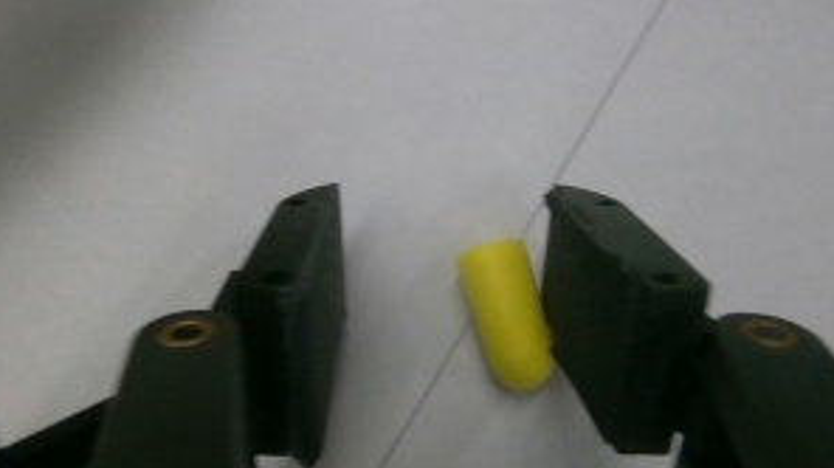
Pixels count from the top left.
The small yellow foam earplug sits 101 millimetres from the camera.
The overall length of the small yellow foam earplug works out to 25 millimetres.
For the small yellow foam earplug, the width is 11 millimetres.
